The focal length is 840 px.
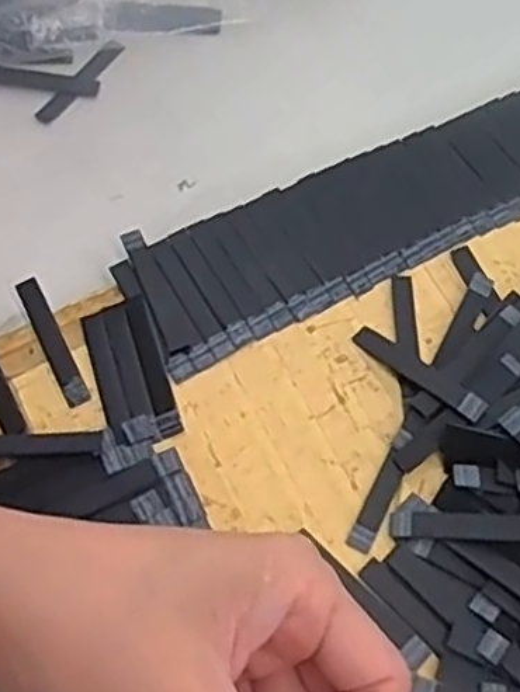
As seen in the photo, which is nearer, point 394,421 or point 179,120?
point 394,421

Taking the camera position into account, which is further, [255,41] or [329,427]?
[255,41]

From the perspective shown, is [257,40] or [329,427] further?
[257,40]

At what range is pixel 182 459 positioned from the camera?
1.050 ft

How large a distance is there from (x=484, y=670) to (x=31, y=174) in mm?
283

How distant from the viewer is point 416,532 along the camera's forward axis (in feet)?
1.000

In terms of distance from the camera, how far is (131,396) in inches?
13.00

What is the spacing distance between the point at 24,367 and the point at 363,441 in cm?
13.7

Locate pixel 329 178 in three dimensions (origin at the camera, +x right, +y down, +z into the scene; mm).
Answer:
(31, -76, 374)

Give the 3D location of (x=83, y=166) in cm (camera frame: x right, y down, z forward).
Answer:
(-8.3, -8.5, 39.4)

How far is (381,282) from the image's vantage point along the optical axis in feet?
1.152

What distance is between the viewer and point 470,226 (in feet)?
1.188

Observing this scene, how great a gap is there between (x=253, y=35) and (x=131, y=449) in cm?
23.3

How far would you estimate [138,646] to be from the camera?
212 mm

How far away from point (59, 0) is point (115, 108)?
0.228 feet

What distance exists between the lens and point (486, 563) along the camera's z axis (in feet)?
0.976

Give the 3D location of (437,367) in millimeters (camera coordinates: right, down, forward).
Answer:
(71, 8, 331)

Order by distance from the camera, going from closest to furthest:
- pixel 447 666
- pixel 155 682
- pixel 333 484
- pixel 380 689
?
pixel 155 682 < pixel 380 689 < pixel 447 666 < pixel 333 484

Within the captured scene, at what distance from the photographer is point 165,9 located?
1.429 feet

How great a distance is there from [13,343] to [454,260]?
7.37 inches

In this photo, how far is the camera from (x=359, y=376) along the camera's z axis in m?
0.335

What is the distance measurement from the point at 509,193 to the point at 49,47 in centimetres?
24.1

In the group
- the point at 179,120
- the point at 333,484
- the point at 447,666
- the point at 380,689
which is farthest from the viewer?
the point at 179,120
